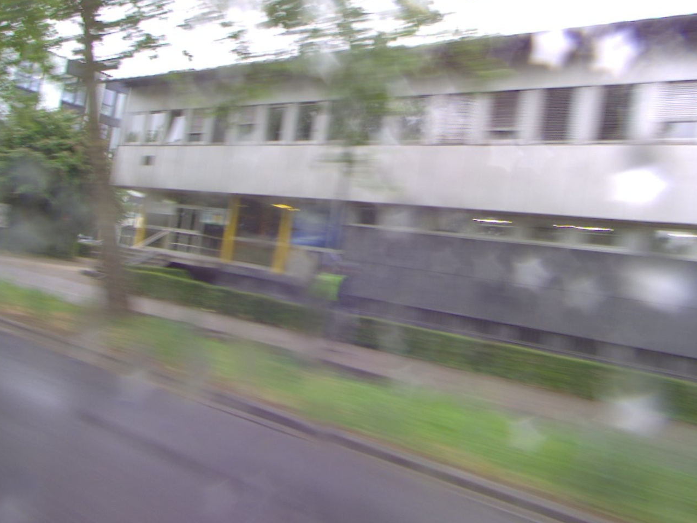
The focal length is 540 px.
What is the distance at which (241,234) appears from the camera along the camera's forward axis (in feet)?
78.4

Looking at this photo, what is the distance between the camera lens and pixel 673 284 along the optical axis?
43.1 feet

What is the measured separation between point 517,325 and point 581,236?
9.65ft

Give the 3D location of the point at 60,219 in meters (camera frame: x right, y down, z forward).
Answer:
(-16.07, -2.23, 30.66)

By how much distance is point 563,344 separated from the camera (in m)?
14.5

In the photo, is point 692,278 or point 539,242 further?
point 539,242

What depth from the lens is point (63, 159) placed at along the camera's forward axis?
28.9 meters

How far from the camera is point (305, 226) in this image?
20.4 metres

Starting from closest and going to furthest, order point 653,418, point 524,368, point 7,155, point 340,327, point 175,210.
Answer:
1. point 653,418
2. point 524,368
3. point 340,327
4. point 175,210
5. point 7,155

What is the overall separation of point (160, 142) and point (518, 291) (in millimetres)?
17147

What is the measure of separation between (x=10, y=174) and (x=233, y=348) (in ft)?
83.1

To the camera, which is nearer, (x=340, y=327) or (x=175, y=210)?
(x=340, y=327)

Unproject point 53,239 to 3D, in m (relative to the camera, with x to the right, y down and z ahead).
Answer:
(-16.24, -1.19, 30.24)

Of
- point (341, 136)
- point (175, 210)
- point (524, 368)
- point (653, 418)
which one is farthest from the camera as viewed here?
point (175, 210)

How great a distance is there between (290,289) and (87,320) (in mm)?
11775

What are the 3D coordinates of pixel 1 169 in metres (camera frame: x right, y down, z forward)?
(-17.79, -4.55, 28.25)

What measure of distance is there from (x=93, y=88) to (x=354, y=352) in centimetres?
632

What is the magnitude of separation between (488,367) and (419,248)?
7.18m

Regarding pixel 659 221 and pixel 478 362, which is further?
pixel 659 221

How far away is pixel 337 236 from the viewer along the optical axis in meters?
19.4

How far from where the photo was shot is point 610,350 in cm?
1382

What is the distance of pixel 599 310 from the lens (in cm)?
1402

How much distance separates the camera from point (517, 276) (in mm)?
15337
